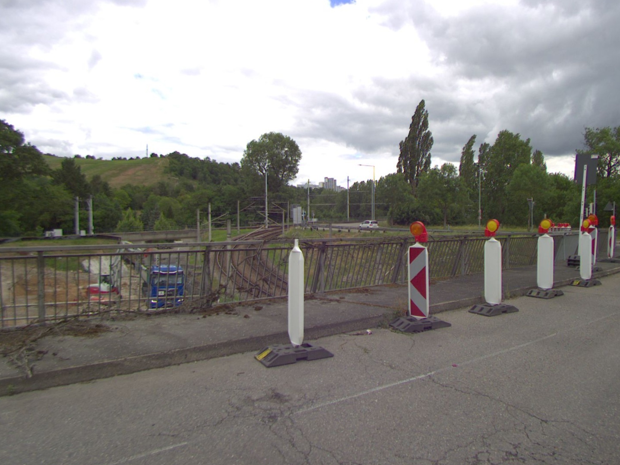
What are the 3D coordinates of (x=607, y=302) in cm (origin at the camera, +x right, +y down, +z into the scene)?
(558, 125, 795)

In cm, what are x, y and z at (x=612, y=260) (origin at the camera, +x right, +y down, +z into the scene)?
(1021, 90, 1424)

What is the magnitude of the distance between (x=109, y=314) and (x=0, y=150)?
51733mm

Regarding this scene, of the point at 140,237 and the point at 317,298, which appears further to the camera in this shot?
the point at 140,237

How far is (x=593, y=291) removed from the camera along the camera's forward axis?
9.14m

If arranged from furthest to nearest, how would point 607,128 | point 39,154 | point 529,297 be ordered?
point 39,154
point 607,128
point 529,297

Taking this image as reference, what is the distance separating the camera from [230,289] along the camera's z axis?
681cm

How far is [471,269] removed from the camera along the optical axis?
1108 centimetres

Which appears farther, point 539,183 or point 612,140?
point 612,140

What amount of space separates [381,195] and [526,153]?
2896 centimetres

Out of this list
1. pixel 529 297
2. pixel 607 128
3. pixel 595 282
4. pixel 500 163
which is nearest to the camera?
pixel 529 297

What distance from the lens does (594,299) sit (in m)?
8.23

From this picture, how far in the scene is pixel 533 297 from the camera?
30.6 ft

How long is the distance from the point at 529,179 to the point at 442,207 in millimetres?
13605

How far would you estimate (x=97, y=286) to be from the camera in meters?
38.1

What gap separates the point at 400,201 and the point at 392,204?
153 centimetres

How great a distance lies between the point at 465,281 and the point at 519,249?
13.4 ft

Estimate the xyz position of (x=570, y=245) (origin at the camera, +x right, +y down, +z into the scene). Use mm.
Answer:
(9354, 430, 15196)

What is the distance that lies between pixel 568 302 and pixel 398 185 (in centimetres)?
6256

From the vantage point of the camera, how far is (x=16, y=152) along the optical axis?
70.5 metres

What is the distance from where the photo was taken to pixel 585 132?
223 feet

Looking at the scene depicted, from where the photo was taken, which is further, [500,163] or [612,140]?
[500,163]

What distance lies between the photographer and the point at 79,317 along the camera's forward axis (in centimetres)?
3346
